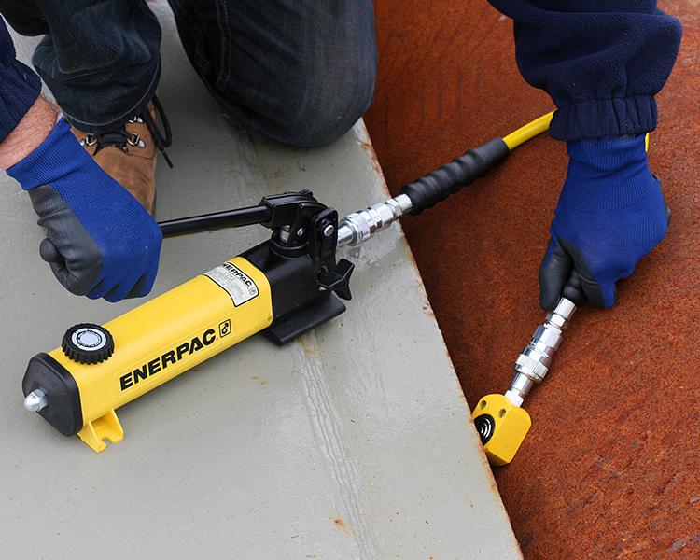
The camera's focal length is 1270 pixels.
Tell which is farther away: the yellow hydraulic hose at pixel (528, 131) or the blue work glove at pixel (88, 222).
yellow hydraulic hose
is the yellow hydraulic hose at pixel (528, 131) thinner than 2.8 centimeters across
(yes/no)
yes
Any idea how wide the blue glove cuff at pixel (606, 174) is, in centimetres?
9
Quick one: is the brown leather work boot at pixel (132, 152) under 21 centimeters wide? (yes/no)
yes
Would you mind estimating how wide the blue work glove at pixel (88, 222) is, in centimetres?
9
